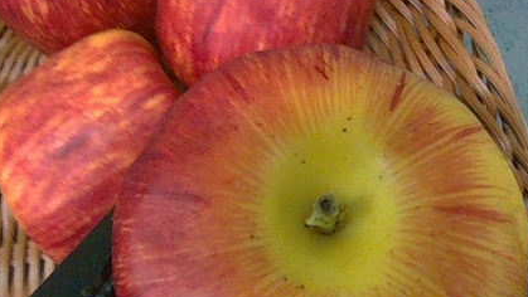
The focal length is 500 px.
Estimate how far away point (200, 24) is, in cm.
14.3
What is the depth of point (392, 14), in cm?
17.9
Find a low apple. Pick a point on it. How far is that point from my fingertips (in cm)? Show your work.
Where the fingertips would meet: at (305, 181), depth ≈ 10.2 cm
Low apple: at (66, 130), depth ≈ 12.9 cm
Forward = object depth − fingertip depth = 12.9 − 10.2 = 2.7 cm
Right of the fingertips ≈ -5.8 cm
Down from the fingertips ≈ -0.8 cm
Total distance = √(forward² + right² + down²) = √(2.7² + (-5.8)² + (-0.8)²) = 6.4 cm
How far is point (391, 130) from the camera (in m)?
0.07
